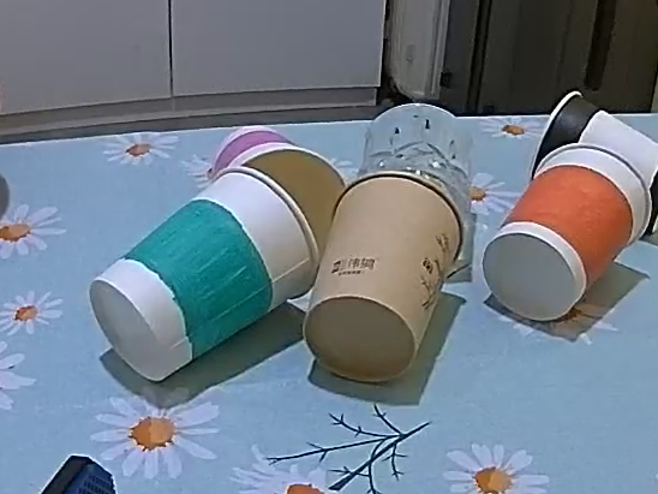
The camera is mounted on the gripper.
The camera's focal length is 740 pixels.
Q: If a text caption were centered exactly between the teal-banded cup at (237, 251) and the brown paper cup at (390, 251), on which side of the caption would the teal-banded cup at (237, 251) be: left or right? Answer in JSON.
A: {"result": "left"}
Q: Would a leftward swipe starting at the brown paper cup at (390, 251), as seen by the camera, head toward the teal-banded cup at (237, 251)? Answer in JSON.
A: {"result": "yes"}
